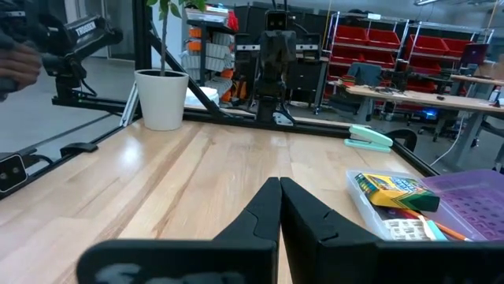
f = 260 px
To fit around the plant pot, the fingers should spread eleven centimetres.
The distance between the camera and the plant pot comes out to sixty centimetres.
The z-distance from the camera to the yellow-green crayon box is thirty-nine centimetres.
